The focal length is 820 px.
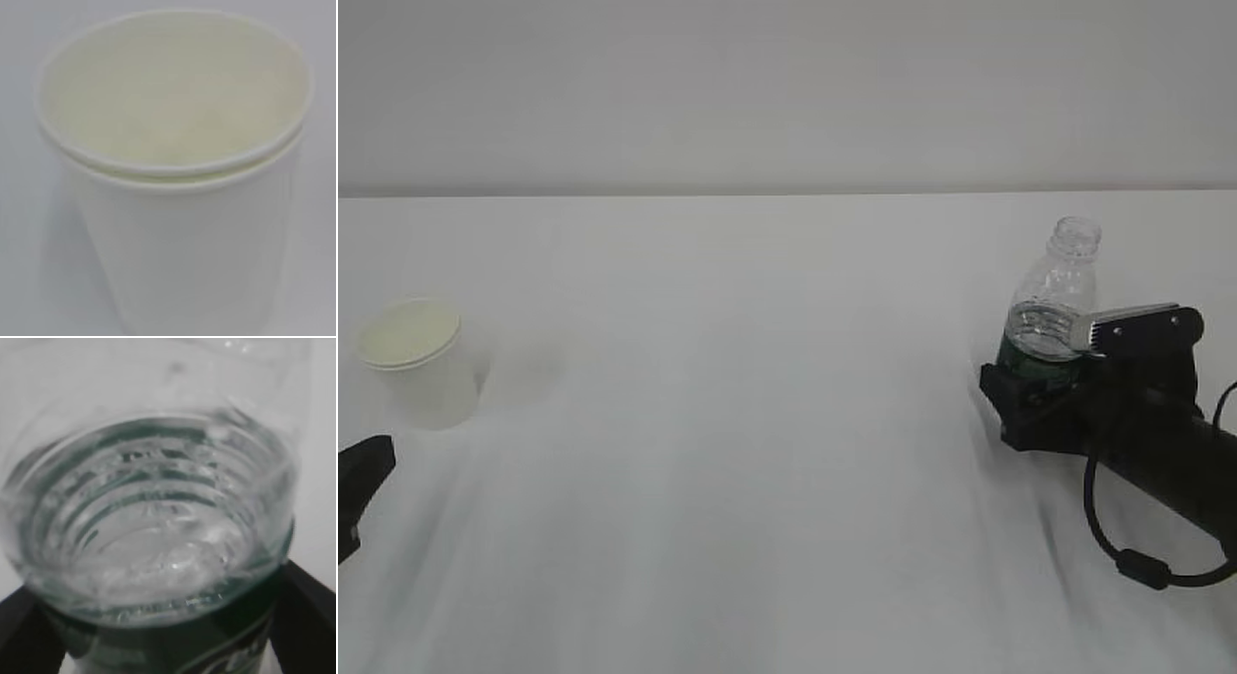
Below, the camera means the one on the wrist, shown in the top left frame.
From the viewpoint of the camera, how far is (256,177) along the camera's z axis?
22.0 cm

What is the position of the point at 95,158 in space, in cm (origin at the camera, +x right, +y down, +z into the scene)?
(-1.8, -0.2, 21.0)

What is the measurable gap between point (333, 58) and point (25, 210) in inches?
6.47

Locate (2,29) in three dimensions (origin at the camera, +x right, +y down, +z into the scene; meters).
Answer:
(-0.080, -0.068, 0.435)

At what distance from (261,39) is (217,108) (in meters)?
0.025

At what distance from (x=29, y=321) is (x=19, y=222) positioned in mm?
50

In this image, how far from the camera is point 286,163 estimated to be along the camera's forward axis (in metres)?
0.227

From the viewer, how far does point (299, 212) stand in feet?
1.054

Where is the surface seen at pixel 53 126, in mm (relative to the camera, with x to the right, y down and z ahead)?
(-29, -10, 224)

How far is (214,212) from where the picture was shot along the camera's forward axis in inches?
8.80

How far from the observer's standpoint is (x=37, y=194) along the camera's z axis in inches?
13.44

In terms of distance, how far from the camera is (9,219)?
0.332 metres

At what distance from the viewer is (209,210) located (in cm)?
22.3

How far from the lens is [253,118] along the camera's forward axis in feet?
0.823

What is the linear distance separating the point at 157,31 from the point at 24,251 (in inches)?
4.20

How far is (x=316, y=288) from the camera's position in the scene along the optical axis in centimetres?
29.1

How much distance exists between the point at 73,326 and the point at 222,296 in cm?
6.3

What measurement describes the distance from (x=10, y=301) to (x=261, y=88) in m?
0.120
